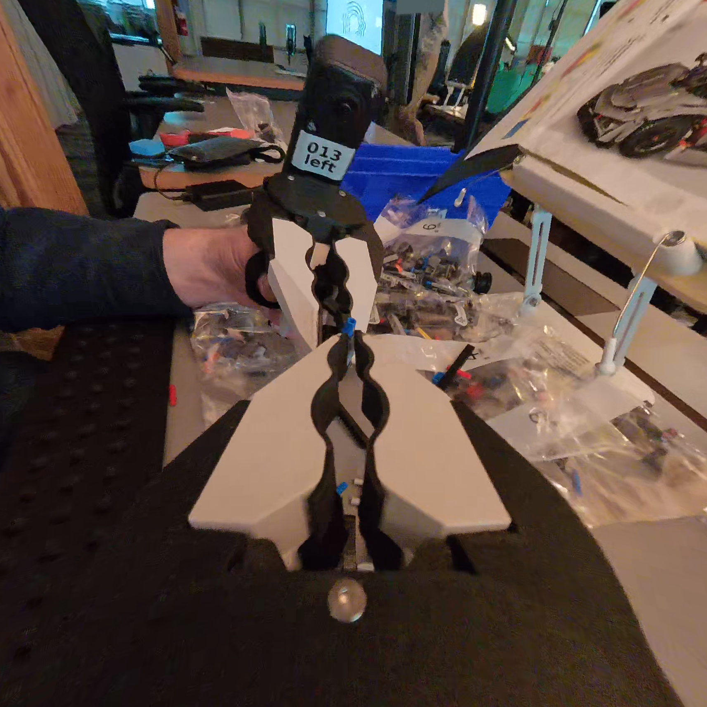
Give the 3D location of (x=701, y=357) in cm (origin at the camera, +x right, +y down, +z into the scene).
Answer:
(44.7, 0.8, 43.3)

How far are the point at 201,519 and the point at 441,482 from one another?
4.9 cm

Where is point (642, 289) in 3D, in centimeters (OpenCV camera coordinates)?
(23.3, -5.1, 27.4)

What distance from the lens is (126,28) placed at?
4302 millimetres

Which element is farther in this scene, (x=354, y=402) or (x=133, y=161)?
(x=133, y=161)

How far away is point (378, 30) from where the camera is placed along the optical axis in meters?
4.841

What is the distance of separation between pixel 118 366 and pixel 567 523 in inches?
13.57

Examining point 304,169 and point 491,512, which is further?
point 304,169

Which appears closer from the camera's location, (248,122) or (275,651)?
(275,651)

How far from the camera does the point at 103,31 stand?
369.4 centimetres

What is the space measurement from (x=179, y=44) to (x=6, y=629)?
534.1 cm

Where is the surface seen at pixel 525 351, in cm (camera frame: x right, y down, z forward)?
(17.0, 0.0, 33.0)

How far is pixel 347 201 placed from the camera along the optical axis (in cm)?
25.9

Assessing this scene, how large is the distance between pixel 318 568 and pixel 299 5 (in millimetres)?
7368

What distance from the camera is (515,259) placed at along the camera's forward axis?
0.603 m

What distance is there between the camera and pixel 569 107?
343mm

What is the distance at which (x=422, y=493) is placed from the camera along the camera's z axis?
6.8cm

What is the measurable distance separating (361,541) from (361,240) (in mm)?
212

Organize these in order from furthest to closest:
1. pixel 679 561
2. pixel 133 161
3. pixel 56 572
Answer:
pixel 133 161
pixel 679 561
pixel 56 572

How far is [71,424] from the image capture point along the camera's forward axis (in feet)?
0.818

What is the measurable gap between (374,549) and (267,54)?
629.5 centimetres

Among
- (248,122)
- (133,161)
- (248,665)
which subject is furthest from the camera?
(248,122)

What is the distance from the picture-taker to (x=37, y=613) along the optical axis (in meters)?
0.165
